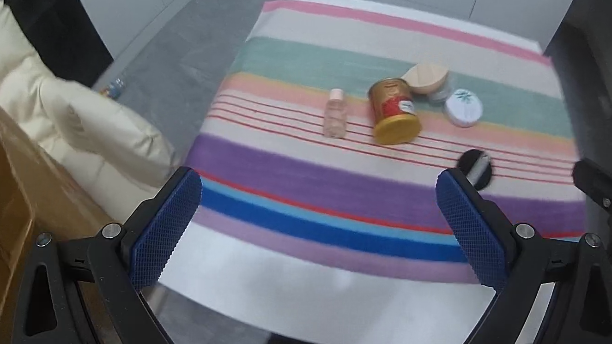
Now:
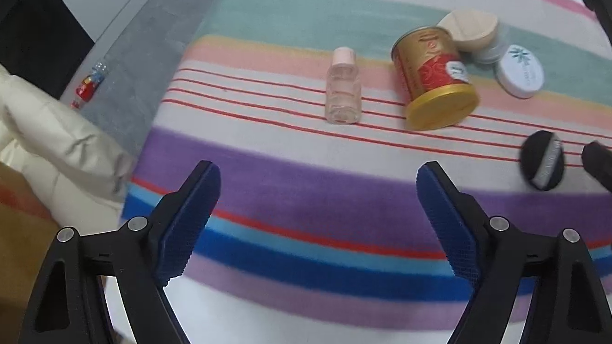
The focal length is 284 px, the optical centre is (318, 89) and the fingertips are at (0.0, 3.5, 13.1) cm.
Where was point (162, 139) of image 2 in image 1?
[207, 142]
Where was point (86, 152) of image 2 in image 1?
[152, 146]
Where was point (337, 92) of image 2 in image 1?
[331, 117]
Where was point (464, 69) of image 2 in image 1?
[412, 105]
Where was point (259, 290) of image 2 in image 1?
[272, 240]
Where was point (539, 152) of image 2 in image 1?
[470, 164]
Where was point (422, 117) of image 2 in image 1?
[384, 135]
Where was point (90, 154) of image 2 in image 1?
[154, 148]
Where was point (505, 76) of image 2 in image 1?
[449, 111]
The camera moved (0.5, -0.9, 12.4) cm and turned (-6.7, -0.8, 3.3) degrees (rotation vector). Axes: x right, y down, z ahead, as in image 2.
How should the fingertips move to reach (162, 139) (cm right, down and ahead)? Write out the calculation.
Match in image 1: (207, 142)
Lens distortion: too large to triangulate
Depth ≈ 22.0 cm
Right of the camera ≈ -13.7 cm
Down from the camera ≈ 4.4 cm
Offset = (right, down, depth) − fingertips = (-13.7, 4.4, 22.0) − (0.0, 3.5, 13.1) = (-13.7, 0.9, 8.9) cm
Would the fingertips close on that exact spot? no
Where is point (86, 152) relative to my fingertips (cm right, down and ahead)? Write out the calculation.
Match in image 1: (152, 146)
Lens distortion: too large to triangulate
Depth ≈ 17.6 cm
Right of the camera ≈ -19.6 cm
Down from the camera ≈ 5.4 cm
Offset = (right, down, depth) − fingertips = (-19.6, 5.4, 17.6) − (0.0, 3.5, 13.1) = (-19.6, 1.9, 4.5) cm
Would the fingertips close on that exact spot? no
